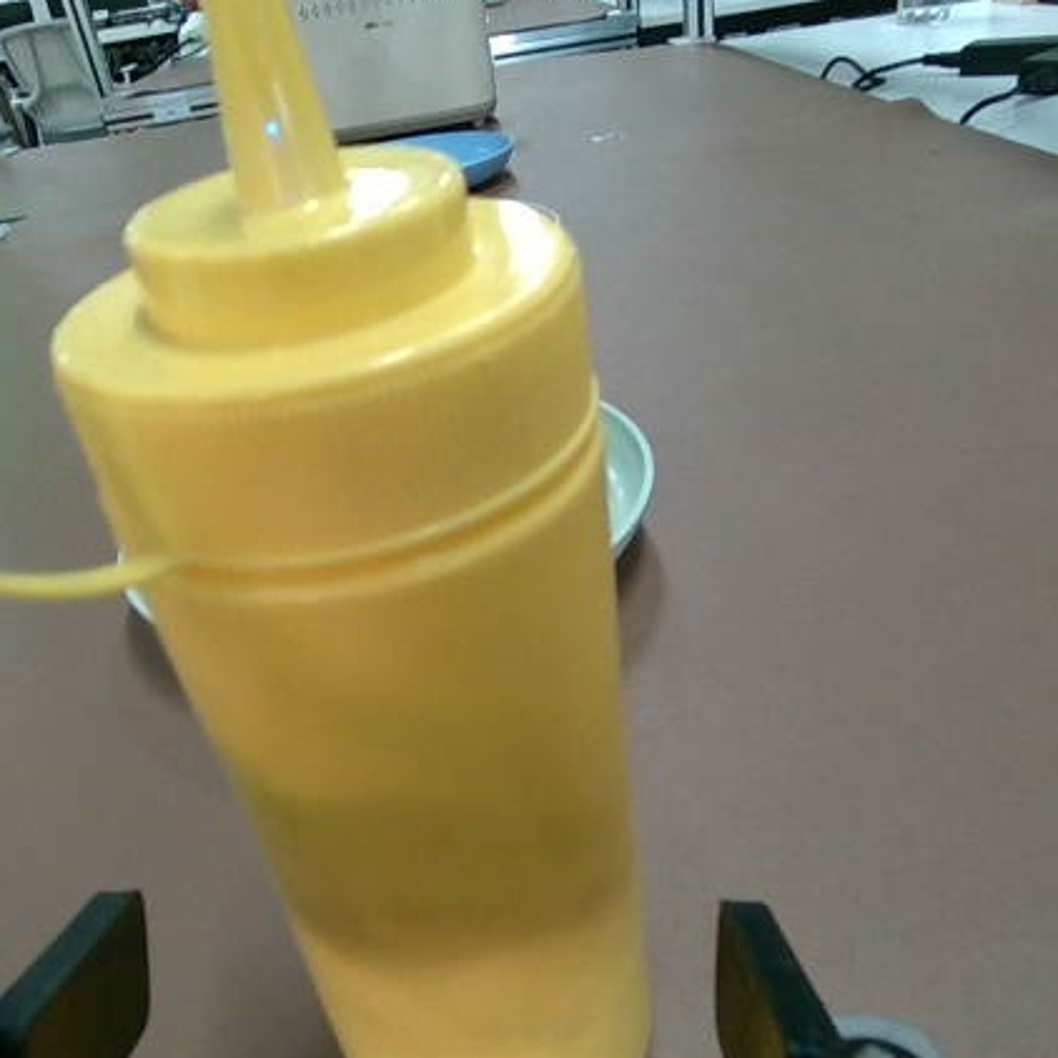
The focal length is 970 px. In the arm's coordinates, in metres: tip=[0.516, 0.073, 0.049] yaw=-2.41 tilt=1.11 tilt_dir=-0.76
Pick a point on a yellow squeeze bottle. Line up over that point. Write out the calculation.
Yellow squeeze bottle: pixel (329, 389)
Spot straight below the gripper: (441, 921)
Error right in the picture ≈ 0.010 m (as if seen from straight overhead; perspective puts the point's pixel left of the landing spot)
Error up in the picture ≈ -0.019 m (as if seen from straight overhead; perspective puts the point's pixel above the landing spot)
Picture right, in the arm's axes = (cos(yaw), sin(yaw)) = (cos(-2.41), sin(-2.41)) = (-0.744, -0.668)
Picture up, in the arm's axes = (-sin(yaw), cos(yaw)) = (0.668, -0.744)
Move = error right * picture right + error up * picture up = 0.010 * (-0.744, -0.668) + (-0.019) * (0.668, -0.744) = (-0.020, 0.007) m
Target = tip + move = (0.516, 0.073) + (-0.020, 0.007) = (0.496, 0.080) m
Length of the move = sqrt((-0.020)^2 + 0.007^2) = 0.021 m
Lined up to begin with (within 0.02 m)? 0.021 >= 0.02, so no
